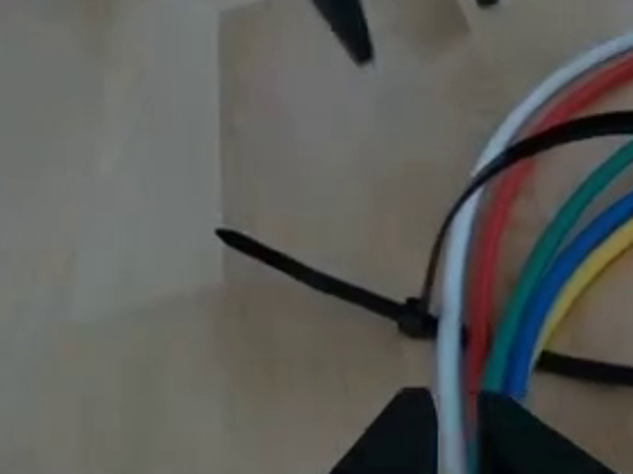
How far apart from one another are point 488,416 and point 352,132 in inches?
6.05

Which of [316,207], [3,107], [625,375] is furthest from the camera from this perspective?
[3,107]

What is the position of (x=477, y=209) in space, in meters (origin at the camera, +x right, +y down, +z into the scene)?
(0.043, -0.007, 0.196)

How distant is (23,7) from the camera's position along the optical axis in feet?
1.11

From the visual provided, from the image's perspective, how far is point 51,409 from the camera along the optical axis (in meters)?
0.19

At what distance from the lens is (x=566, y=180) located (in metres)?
0.20

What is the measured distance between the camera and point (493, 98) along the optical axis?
22.9cm

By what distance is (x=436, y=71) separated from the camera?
0.24 m

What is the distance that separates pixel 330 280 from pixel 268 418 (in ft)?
0.14

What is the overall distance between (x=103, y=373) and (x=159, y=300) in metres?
0.03

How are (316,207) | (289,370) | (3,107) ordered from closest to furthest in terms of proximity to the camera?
(289,370)
(316,207)
(3,107)

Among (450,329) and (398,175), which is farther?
(398,175)

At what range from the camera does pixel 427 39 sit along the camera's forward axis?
25.7cm

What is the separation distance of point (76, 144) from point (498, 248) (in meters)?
0.15

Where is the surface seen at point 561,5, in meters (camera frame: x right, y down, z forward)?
(0.083, -0.078, 0.251)

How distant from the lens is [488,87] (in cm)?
23.3

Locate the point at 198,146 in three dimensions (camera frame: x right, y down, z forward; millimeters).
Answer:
(-38, -29, 247)

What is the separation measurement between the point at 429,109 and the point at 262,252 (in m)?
0.07

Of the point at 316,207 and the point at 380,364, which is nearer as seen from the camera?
the point at 380,364

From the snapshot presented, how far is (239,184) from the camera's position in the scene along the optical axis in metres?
0.23

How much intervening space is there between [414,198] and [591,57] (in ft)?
0.23

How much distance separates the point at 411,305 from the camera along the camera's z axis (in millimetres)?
183

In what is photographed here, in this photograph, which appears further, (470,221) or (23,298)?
(23,298)
